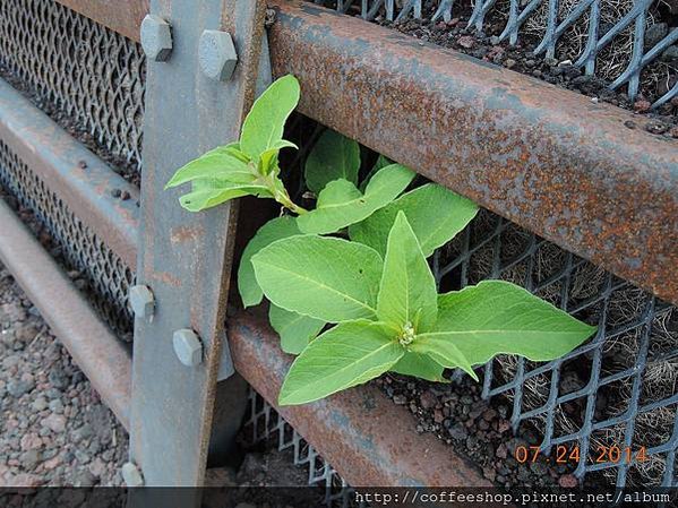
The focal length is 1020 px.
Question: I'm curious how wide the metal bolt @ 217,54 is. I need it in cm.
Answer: I'd say 3.2 cm.

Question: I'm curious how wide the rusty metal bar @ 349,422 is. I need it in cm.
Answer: It measures about 5.7 cm.

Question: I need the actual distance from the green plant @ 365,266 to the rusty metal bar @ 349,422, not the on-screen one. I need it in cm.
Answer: About 12.8 cm.

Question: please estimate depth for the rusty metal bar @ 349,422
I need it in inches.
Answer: I'd estimate 26.9 in.

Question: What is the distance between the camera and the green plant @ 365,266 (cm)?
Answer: The camera is 61.1 cm from the green plant @ 365,266.

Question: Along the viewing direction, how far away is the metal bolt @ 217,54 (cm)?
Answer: Around 64.9 cm.

